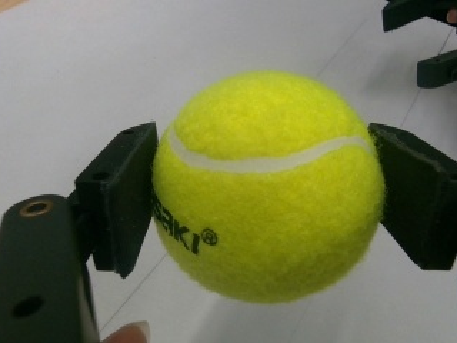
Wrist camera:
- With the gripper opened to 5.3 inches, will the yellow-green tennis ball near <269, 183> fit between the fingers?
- Yes
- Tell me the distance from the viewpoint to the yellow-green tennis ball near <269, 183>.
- About 0.077 metres
